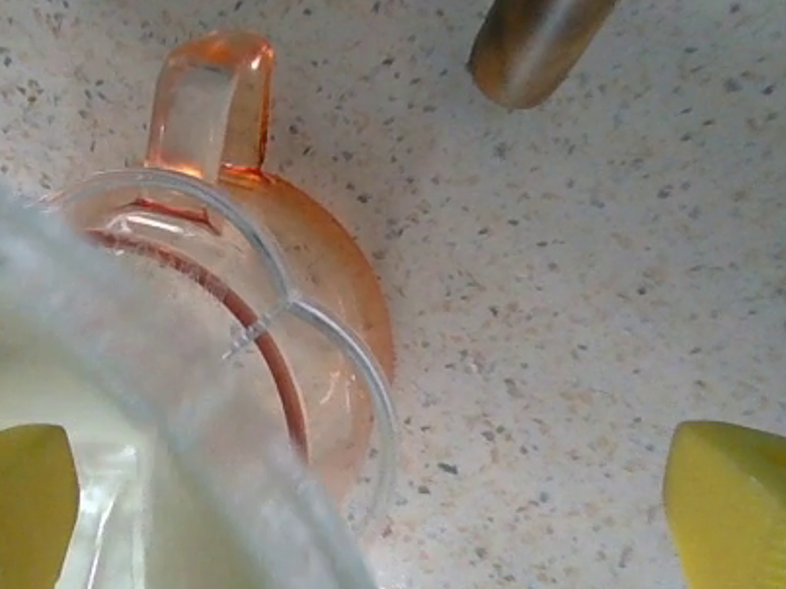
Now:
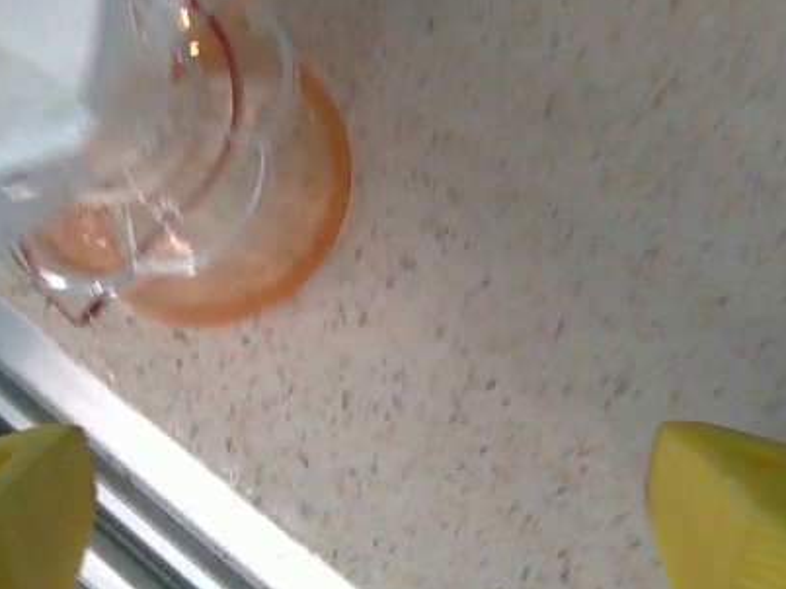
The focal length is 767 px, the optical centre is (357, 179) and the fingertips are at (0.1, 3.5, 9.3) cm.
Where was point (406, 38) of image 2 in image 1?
[468, 163]
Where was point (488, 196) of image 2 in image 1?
[555, 388]
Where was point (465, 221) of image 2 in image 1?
[524, 419]
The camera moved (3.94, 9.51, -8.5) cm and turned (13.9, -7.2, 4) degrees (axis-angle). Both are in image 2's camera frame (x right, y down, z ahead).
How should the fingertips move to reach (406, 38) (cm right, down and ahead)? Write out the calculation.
Match in image 1: (468, 163)
Lens distortion: small
With the camera's turn undone = (468, 163) rotated by (-13.9, 7.2, -4) degrees = (578, 342)
Shift in y = 342 - 38 = 304 px
Pixels from centre = 342 - 179 = 163 px
Depth = (focal length * move down - pixels from centre * move ahead) / shift = (767 * 9.51 - 163 * (-8.5)) / 304 = (7294.17 - (-1385.5)) / 304 = 8679.67 / 304 = 28.6 cm
Right of the camera = (x - centre x) * depth / focal length = (406 - 357) * 28.6 / 767 = 1.8 cm
Down from the camera = (y - centre y) * depth / focal length = (38 - 179) * 28.6 / 767 = -5.3 cm
From the fingertips = (right, down, depth) - fingertips = (1.8, -5.3, 28.6) - (0.1, 3.5, 9.3) = (1.7, -8.8, 19.3) cm
Would the fingertips close on that exact spot? no
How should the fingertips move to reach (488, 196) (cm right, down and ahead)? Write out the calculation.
Match in image 1: (555, 388)
Lens distortion: small
With the camera's turn undone = (555, 388) rotated by (-13.9, 7.2, -4) degrees = (713, 601)
Shift in y = 601 - 196 = 405 px
Pixels from centre = 601 - 179 = 422 px
Depth = (focal length * move down - pixels from centre * move ahead) / shift = (767 * 9.51 - 422 * (-8.5)) / 405 = (7294.17 - (-3587)) / 405 = 10881.17 / 405 = 26.9 cm
Right of the camera = (x - centre x) * depth / focal length = (488 - 357) * 26.9 / 767 = 4.6 cm
Down from the camera = (y - centre y) * depth / focal length = (196 - 179) * 26.9 / 767 = 0.6 cm
From the fingertips = (right, down, depth) - fingertips = (4.6, 0.6, 26.9) - (0.1, 3.5, 9.3) = (4.5, -2.9, 17.6) cm
Would the fingertips close on that exact spot? no
